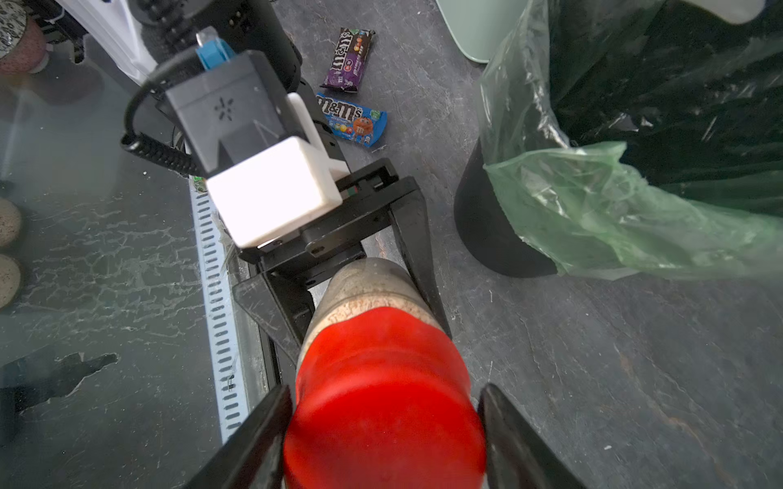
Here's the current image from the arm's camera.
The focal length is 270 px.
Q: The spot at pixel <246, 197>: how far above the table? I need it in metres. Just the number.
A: 0.310
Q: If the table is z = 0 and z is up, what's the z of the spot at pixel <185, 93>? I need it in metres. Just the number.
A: 0.319
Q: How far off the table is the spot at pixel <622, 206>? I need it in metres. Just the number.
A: 0.250
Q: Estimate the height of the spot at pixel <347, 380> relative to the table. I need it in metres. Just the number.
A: 0.299
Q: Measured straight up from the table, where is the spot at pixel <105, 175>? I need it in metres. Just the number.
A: 0.000
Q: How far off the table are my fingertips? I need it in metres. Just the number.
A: 0.277
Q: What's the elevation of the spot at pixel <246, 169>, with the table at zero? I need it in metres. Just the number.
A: 0.312
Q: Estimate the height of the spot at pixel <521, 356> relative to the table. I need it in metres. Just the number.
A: 0.000
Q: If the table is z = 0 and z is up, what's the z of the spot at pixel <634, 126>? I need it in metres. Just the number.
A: 0.135
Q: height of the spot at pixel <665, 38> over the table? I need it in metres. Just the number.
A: 0.188
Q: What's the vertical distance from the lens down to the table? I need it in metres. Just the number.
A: 0.381
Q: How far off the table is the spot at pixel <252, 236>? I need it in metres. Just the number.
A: 0.306
